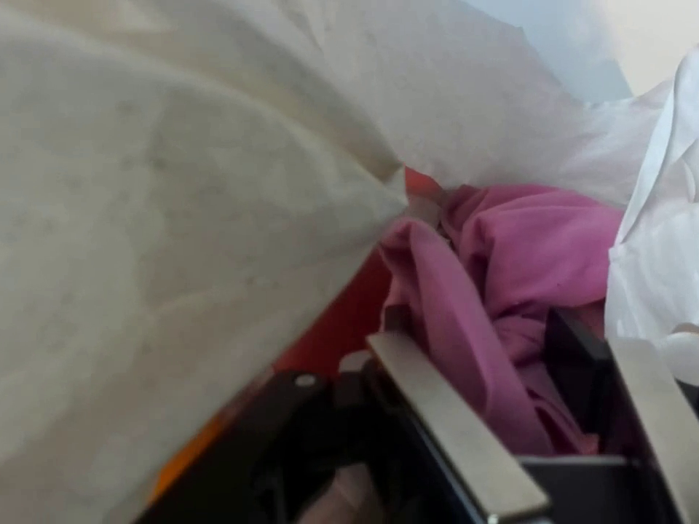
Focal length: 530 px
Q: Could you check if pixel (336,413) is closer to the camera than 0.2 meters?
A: yes
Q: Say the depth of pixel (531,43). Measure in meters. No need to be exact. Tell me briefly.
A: In camera coordinates, pixel (531,43) has a depth of 0.23 meters.
